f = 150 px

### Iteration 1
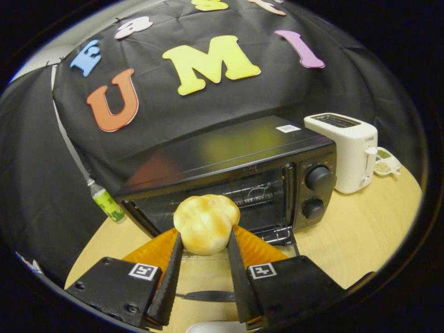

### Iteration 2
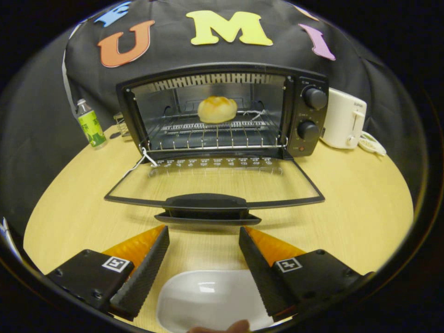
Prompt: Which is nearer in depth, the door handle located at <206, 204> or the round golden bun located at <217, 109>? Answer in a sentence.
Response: Depth-wise, of the door handle located at <206, 204> and the round golden bun located at <217, 109>, the nearer is the door handle.

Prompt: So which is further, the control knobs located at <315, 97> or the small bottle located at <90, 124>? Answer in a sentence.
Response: Checking the control knobs located at <315, 97> against the small bottle located at <90, 124>, the farther from the camera turns out to be the small bottle.

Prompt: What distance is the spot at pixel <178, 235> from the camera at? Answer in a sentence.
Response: The camera is separated from the spot at pixel <178, 235> by 16.4cm.

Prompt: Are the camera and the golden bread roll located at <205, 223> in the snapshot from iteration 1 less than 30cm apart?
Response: yes

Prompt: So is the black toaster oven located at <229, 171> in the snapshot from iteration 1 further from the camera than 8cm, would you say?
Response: yes

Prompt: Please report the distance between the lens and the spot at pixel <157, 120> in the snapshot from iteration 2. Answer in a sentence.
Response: The depth at the spot at pixel <157, 120> in the snapshot from iteration 2 is 28.2cm.

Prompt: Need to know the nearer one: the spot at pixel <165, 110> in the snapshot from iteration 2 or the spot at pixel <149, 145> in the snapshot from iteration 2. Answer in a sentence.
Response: Depth-wise, of the spot at pixel <165, 110> in the snapshot from iteration 2 and the spot at pixel <149, 145> in the snapshot from iteration 2, the nearer is the spot at pixel <149, 145> in the snapshot from iteration 2.

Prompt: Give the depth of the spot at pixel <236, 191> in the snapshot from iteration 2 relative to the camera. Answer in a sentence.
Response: The image puts the spot at pixel <236, 191> in the snapshot from iteration 2 at a depth of 21.7cm.

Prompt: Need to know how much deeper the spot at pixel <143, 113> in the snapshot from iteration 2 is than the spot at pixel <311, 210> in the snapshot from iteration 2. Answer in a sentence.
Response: Behind the spot at pixel <311, 210> in the snapshot from iteration 2, at a greater camera distance, sits the spot at pixel <143, 113> in the snapshot from iteration 2, by 4.1cm.

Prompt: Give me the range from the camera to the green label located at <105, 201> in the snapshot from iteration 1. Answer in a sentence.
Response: In camera coordinates, the green label located at <105, 201> in the snapshot from iteration 1 has a depth of 35.8cm.

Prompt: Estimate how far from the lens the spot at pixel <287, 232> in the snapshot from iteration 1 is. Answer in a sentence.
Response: In camera coordinates, the spot at pixel <287, 232> in the snapshot from iteration 1 has a depth of 20.3cm.

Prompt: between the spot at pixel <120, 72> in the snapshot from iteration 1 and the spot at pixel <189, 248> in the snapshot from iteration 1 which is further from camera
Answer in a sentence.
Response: Out of the spot at pixel <120, 72> in the snapshot from iteration 1 and the spot at pixel <189, 248> in the snapshot from iteration 1, the one further from the camera is the spot at pixel <120, 72> in the snapshot from iteration 1.

